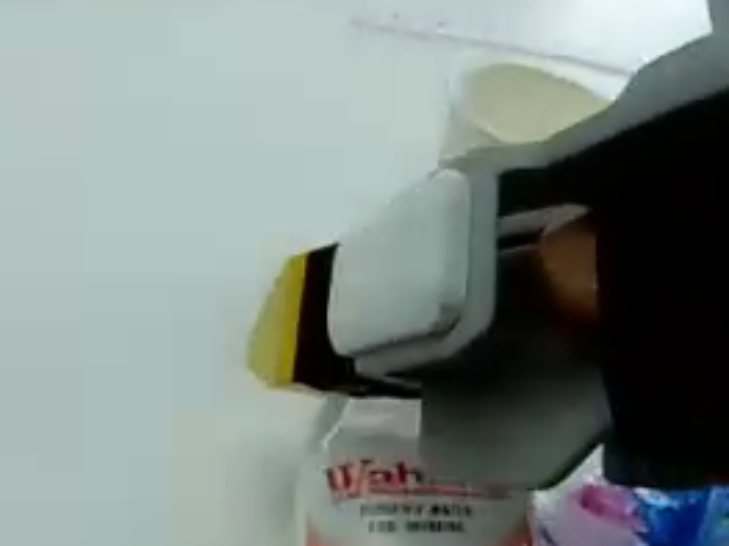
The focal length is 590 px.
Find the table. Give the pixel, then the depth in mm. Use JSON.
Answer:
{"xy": [18, 256], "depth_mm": 211}

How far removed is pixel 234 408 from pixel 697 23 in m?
0.865

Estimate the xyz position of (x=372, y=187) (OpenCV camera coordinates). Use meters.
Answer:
(0.004, -0.039, 0.268)

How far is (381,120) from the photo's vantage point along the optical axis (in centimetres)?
31.2

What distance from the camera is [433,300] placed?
0.062 m

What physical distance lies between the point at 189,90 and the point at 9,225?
131 mm

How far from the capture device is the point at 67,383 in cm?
17.5

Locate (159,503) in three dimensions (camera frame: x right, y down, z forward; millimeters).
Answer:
(-60, 63, 152)

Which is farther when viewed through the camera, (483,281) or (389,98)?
(389,98)

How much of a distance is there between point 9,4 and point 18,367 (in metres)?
0.414

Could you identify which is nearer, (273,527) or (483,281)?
(483,281)

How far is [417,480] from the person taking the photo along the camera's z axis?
104 millimetres

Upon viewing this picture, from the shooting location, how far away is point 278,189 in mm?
257

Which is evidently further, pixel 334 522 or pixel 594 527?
pixel 594 527

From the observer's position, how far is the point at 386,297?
0.070 metres

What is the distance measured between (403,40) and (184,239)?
0.825 feet

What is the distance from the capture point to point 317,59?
35.8 centimetres

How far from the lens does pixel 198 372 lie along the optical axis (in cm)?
18.5
